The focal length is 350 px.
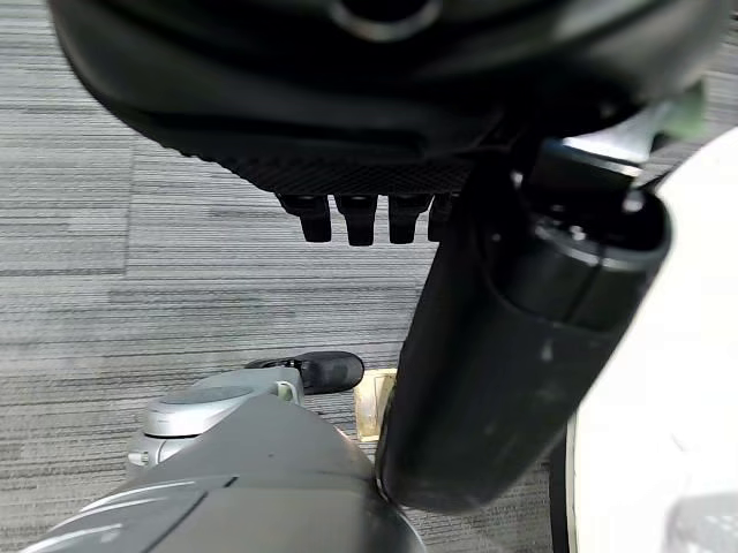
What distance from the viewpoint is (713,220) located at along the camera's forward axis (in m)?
0.30

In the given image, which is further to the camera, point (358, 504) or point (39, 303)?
point (39, 303)

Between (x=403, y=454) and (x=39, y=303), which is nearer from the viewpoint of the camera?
(x=403, y=454)

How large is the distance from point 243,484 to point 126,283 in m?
0.60

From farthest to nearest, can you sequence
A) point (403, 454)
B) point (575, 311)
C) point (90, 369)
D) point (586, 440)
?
point (90, 369) → point (586, 440) → point (403, 454) → point (575, 311)

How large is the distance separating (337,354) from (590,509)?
16.10 inches

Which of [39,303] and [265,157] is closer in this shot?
[265,157]

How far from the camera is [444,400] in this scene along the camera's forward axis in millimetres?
62

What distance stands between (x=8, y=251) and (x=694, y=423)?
0.90m

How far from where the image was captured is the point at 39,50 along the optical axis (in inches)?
24.46

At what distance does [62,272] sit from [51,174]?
17.4 cm

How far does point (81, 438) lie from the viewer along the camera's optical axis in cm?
52.0

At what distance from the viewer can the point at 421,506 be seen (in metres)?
0.08

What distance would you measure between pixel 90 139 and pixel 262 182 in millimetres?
750

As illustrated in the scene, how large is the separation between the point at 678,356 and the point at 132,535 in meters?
0.35

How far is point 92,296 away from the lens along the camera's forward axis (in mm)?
556

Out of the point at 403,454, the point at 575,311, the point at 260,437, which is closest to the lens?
the point at 575,311

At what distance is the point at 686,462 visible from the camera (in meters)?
0.26

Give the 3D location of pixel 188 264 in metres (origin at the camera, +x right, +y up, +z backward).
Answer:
(-0.334, 0.043, -0.588)

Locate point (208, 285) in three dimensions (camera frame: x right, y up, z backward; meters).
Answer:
(-0.300, 0.008, -0.586)

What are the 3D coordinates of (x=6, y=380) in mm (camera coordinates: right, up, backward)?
(-574, -137, -516)

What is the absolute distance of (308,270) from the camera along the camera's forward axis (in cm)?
61.8

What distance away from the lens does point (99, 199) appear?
586 millimetres
